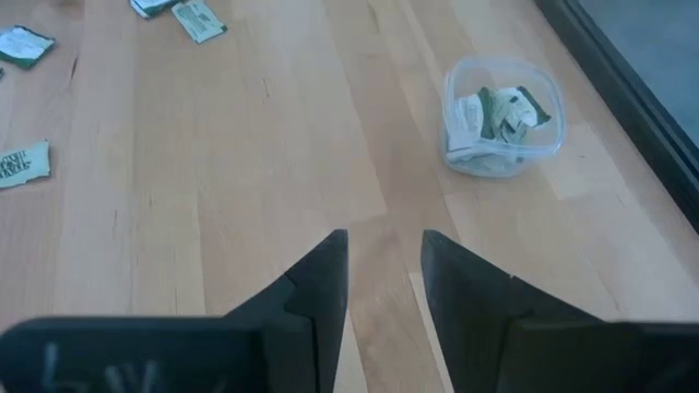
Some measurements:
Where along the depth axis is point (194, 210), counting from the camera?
26 centimetres.

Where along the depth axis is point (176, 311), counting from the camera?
23 centimetres.

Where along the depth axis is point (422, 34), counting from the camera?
36 centimetres.

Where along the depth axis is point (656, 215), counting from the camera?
29 centimetres.

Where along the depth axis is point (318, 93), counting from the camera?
32 centimetres.

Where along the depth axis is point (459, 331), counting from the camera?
8 centimetres.

